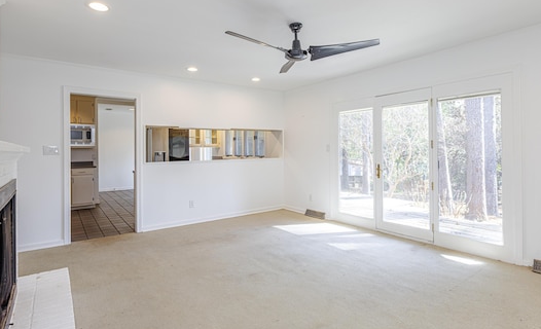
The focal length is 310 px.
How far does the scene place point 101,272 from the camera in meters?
3.22

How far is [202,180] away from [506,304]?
450 centimetres

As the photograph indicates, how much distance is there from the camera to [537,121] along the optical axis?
128 inches

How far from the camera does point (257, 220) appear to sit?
18.5 ft

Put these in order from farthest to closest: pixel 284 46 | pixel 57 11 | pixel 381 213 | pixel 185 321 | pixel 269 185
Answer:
pixel 269 185, pixel 381 213, pixel 284 46, pixel 57 11, pixel 185 321

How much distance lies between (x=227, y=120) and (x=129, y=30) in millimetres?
2750

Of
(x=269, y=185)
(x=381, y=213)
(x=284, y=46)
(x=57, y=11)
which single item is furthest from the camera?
(x=269, y=185)

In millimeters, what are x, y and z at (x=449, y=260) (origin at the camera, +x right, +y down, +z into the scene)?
(2047, 1098, 3520)

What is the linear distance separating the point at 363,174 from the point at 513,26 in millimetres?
2616

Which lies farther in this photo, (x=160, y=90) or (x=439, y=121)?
(x=160, y=90)

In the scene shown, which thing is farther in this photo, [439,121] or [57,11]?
[439,121]

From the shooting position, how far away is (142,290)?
282 cm

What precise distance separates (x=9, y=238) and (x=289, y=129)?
498cm

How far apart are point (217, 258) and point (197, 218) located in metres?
1.98

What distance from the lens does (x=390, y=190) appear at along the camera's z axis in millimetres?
4663

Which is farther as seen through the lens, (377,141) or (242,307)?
(377,141)

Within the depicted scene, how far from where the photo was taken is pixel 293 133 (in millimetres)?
6411

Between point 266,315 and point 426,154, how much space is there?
310 cm

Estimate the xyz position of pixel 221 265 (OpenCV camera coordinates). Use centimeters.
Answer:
(-54, 112, 342)

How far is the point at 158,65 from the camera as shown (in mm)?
4532

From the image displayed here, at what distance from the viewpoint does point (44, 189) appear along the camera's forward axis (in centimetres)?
419

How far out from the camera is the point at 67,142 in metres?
4.33

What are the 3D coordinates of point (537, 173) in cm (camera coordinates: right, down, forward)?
(280, 9, 325)
